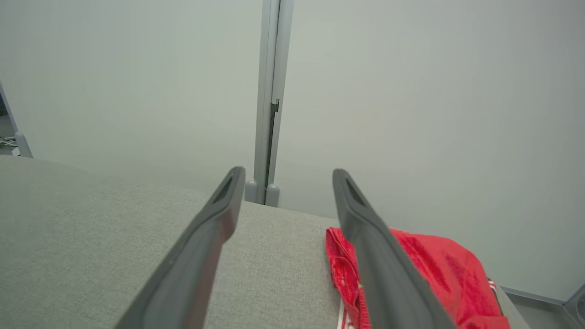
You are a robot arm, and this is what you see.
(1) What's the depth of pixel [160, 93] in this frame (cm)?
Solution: About 64.8 centimetres from the camera.
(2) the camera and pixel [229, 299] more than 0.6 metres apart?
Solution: Nope.
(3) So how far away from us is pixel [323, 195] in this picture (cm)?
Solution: It's about 69.3 centimetres away.
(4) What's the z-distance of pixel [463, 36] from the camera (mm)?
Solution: Depth: 468 millimetres.
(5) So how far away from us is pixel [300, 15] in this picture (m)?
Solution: I'd say 0.509 metres.
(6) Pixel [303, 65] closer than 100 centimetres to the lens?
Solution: Yep.
